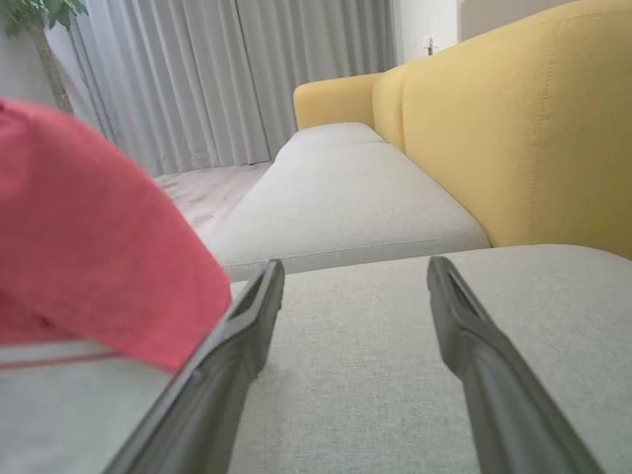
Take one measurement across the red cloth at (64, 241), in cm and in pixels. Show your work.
Real size ~ 13.1 cm
Endpoints: (55, 340), (77, 121)
Size in the image = sqrt((77 - 55)**2 + (340 - 121)**2) = 220 px
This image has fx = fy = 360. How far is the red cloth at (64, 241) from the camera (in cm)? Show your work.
Distance from the camera = focal length * real size / size in the image = 360 * 13.1 / 220 = 21.4 cm
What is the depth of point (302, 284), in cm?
43.9
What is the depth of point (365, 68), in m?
3.497
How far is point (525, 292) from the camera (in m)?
0.367
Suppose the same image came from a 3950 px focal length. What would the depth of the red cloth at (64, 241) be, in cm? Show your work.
Distance from the camera = focal length * real size / size in the image = 3950 * 13.1 / 220 = 235.2 cm
